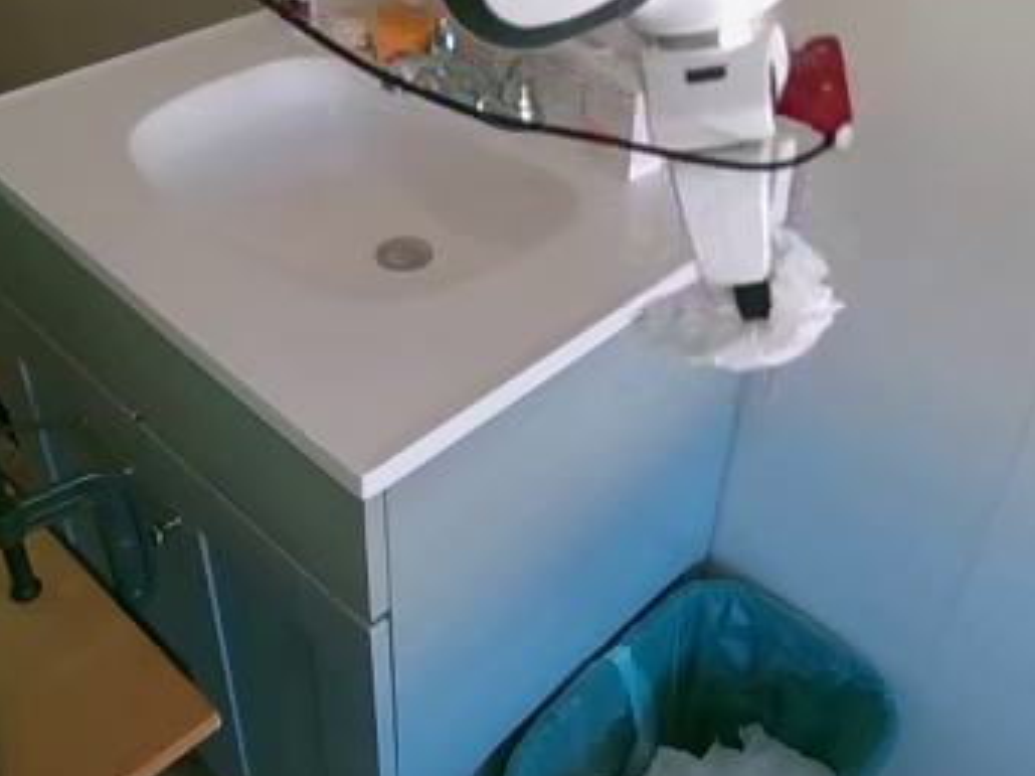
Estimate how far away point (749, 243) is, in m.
0.61
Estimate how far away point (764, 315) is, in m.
0.75
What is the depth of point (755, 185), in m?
0.60
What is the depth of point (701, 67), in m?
0.61
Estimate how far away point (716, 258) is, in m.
0.62
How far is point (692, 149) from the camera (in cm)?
61.1
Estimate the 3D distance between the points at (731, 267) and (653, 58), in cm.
11.8
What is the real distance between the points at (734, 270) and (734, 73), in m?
0.10
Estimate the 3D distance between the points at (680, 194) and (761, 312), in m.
0.17
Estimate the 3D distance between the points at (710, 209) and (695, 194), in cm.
1.1
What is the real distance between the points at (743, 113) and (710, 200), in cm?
4.8
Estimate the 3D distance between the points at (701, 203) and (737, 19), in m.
0.10
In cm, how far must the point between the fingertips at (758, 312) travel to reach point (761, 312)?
1.1
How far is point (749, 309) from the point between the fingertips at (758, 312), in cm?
1.4
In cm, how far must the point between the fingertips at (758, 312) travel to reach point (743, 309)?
1.6
